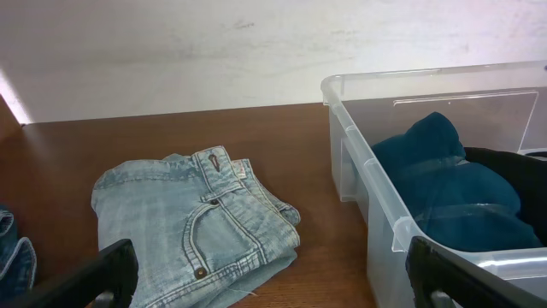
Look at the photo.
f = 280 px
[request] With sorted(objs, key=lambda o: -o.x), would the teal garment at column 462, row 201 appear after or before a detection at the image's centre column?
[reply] before
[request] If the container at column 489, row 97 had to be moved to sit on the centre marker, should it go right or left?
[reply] left
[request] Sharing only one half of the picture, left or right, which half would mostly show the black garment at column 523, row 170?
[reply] right
